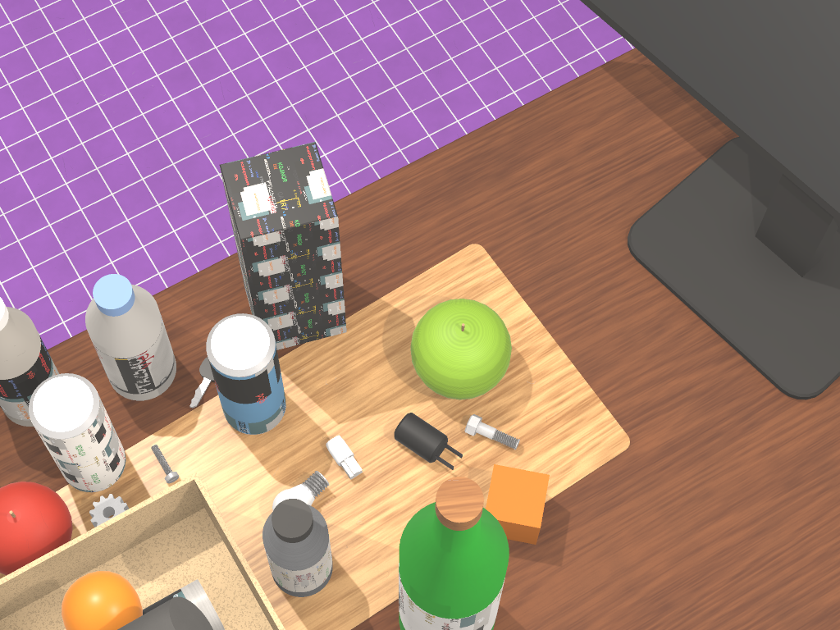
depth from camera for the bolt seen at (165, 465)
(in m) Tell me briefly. Estimated at 1.30 m.
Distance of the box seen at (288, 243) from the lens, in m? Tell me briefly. Maybe 1.18 m.
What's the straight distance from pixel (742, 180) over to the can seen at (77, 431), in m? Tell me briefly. Looks like 0.63 m.
